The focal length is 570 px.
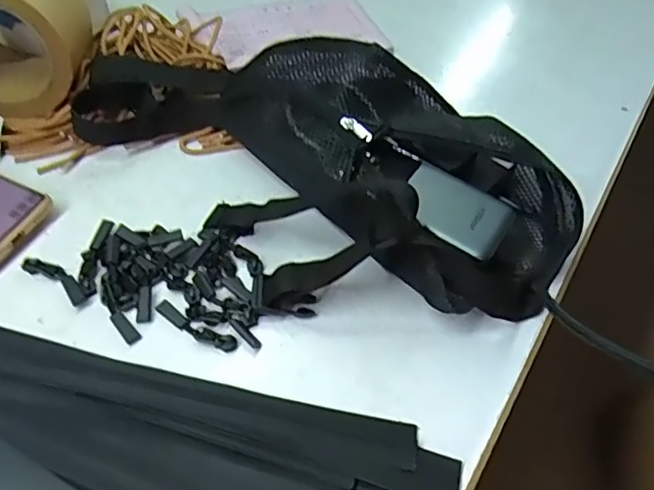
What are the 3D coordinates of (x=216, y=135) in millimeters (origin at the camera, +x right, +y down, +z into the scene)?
(-90, -90, 468)

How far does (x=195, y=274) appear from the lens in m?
0.385

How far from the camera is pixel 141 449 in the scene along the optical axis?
301 mm

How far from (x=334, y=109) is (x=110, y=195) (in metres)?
0.179

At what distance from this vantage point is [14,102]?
446mm

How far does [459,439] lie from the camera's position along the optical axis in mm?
334

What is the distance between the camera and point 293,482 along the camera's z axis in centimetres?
30.1

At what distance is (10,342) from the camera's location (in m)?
0.345

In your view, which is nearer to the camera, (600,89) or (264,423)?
(264,423)

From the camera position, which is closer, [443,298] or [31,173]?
[443,298]

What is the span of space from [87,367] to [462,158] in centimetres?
28.2

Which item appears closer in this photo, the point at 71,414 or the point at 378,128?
the point at 71,414

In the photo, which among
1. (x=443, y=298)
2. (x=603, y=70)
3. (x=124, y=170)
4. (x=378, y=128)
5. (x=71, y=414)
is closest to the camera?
(x=71, y=414)

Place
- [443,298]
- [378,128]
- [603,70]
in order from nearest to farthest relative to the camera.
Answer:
[443,298], [378,128], [603,70]

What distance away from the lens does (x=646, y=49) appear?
0.975 m

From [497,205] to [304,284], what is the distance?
0.139 meters

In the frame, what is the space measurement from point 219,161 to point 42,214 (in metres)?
0.134

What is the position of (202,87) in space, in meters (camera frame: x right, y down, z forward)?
(-0.106, -0.134, 0.486)

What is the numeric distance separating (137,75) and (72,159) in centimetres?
8.7

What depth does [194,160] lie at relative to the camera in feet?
1.494

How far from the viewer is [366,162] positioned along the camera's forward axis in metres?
0.388

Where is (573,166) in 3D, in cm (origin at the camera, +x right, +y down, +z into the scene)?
(53.7, -17.1, 124.3)

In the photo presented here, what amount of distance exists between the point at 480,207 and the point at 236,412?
20.2cm
